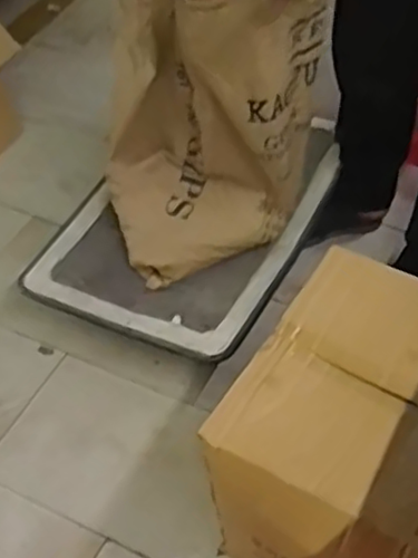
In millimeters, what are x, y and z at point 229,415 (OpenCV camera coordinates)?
(25, 171, 889)

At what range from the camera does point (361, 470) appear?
33.05 inches

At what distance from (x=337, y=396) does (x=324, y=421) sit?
0.04 m

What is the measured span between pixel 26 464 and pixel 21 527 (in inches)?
5.06

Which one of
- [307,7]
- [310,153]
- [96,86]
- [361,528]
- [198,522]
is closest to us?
[361,528]

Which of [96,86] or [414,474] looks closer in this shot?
[414,474]

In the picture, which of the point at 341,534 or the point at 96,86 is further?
the point at 96,86

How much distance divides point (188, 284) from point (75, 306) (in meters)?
0.23

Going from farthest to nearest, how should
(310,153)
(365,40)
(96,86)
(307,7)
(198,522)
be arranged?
1. (96,86)
2. (310,153)
3. (365,40)
4. (198,522)
5. (307,7)

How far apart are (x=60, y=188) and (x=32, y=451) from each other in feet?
2.42

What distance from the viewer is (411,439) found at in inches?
34.06

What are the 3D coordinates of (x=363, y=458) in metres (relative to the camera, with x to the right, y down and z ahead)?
(0.188, 0.217, 0.849)

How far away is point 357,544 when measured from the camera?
0.81 m

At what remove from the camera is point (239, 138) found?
128.0 cm

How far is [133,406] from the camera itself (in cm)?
141.1

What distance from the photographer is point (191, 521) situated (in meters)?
1.23

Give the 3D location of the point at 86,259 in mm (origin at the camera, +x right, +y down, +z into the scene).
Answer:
(-248, -36, 1499)

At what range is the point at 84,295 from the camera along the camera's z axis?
1414mm

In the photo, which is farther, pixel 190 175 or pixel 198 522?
pixel 190 175

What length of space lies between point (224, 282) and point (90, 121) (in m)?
0.98

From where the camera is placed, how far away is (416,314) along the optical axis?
97.0 centimetres

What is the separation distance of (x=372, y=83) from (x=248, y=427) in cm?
80.7

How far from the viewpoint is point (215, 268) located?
143.0 cm
